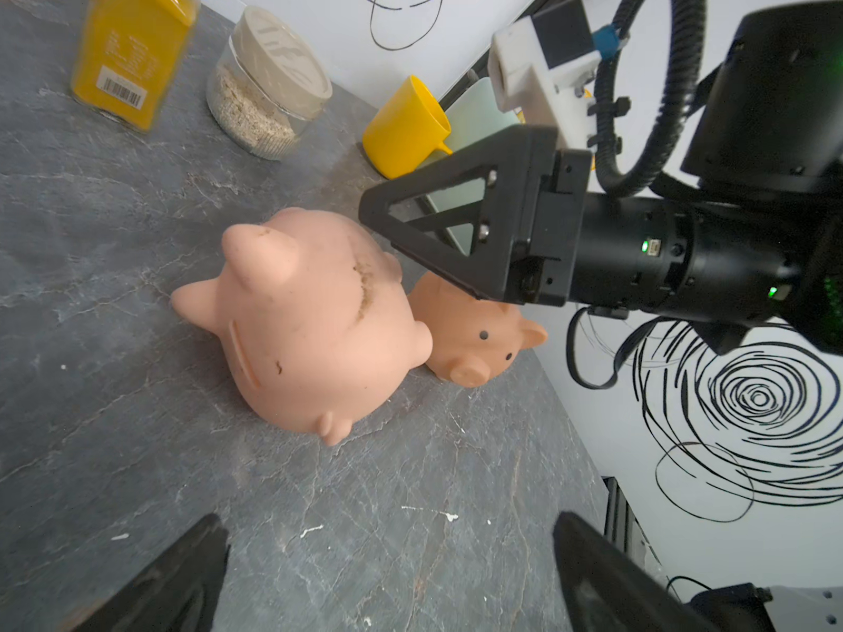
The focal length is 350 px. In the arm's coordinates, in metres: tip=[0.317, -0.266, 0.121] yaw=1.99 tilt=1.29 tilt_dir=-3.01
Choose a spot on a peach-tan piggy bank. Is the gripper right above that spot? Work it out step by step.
Peach-tan piggy bank: at (305, 306)
Spot straight below the gripper: (207, 568)
Offset right in the picture ≈ -0.021 m (measured in the arm's xy plane; from this camera angle, the point appears right of the landing spot)
Offset up in the picture ≈ 0.078 m
Picture right, in the arm's axes = (cos(yaw), sin(yaw)) = (cos(1.99), sin(1.99)) = (-0.407, 0.913)
Picture up, in the arm's axes = (-sin(yaw), cos(yaw)) = (-0.913, -0.407)
Move = offset right × picture right + offset up × picture up = -0.021 × (-0.407, 0.913) + 0.078 × (-0.913, -0.407) = (-0.063, -0.051) m
Target = tip + move = (0.317, -0.266) + (-0.063, -0.051) = (0.254, -0.317) m
Distance to move = √((-0.063)² + (-0.051)²) = 0.081 m
Lined up (within 0.02 m)? 0.081 ≥ 0.02, so no
